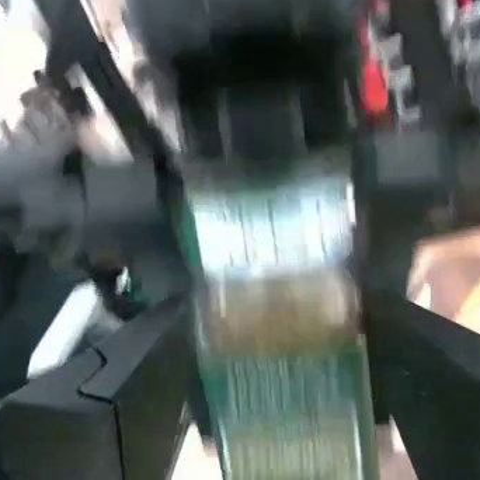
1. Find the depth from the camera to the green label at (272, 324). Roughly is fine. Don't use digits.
ten centimetres
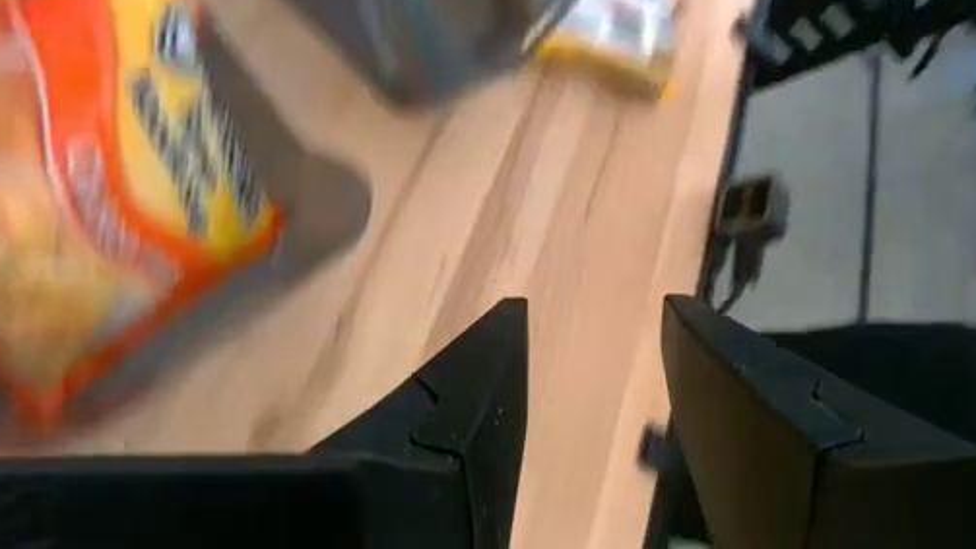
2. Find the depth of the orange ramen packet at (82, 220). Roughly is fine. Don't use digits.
eighteen centimetres
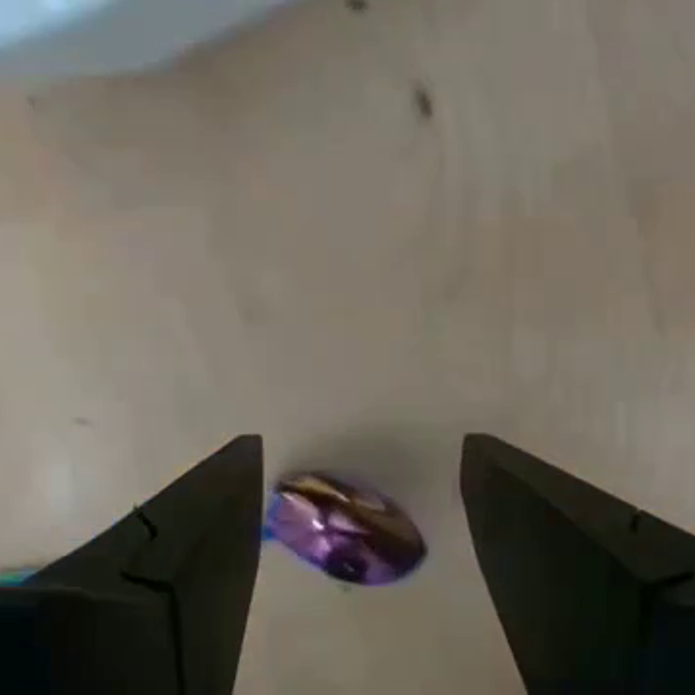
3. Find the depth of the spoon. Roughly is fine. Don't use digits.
sixteen centimetres
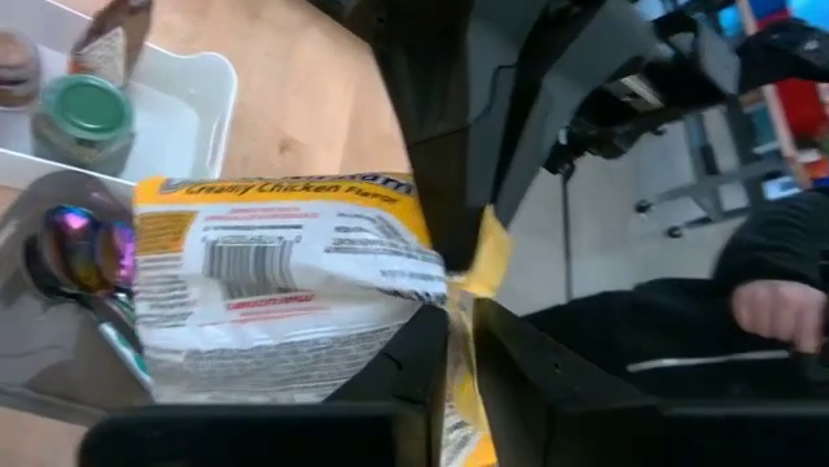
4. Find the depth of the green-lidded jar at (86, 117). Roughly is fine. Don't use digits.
twenty-six centimetres
